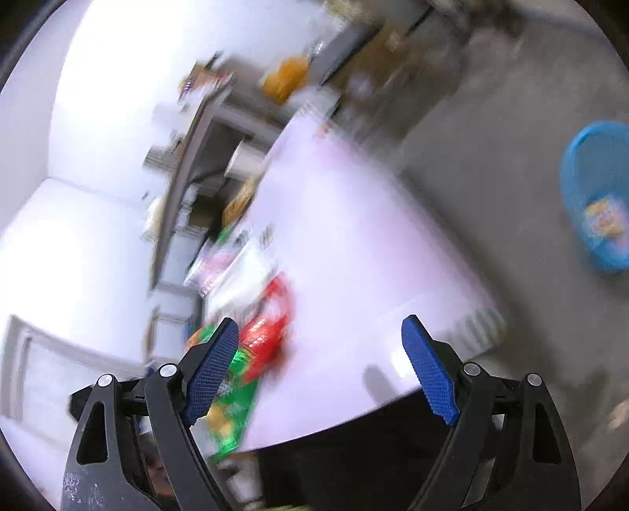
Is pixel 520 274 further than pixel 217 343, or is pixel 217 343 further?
pixel 520 274

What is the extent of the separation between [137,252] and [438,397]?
8.001 feet

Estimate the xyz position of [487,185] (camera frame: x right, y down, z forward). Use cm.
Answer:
(42.3, -19.5, 49.6)

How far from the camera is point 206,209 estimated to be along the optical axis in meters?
1.730

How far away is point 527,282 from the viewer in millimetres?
373

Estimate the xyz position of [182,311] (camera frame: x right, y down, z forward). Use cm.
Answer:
(-111.1, 40.0, 166.5)

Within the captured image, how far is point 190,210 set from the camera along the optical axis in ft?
5.313

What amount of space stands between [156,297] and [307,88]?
1.964 metres

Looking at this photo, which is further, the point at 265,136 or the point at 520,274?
the point at 265,136

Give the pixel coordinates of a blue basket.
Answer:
[597,204]

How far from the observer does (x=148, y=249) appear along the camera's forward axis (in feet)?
6.048

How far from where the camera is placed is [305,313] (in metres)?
0.244

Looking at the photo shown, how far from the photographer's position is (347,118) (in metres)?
1.173

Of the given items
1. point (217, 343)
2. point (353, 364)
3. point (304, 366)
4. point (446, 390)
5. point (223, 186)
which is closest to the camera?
point (446, 390)

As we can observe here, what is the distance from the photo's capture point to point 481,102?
0.521m

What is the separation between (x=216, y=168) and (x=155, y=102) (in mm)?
882

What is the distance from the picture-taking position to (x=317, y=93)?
1.277 meters

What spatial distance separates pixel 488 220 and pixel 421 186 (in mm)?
258
